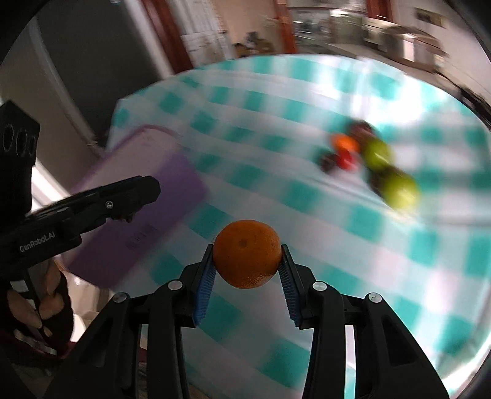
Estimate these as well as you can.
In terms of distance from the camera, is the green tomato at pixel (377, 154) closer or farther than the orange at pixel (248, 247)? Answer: Farther.
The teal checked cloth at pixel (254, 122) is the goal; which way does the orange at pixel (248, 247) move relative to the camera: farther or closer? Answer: Farther.
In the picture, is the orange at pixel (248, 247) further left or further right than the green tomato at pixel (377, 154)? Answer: Left.
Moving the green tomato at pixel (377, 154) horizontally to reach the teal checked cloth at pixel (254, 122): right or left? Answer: Left.
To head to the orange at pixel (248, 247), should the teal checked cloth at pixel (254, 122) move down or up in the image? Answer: Down.
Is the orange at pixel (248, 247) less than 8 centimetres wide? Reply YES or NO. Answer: YES.
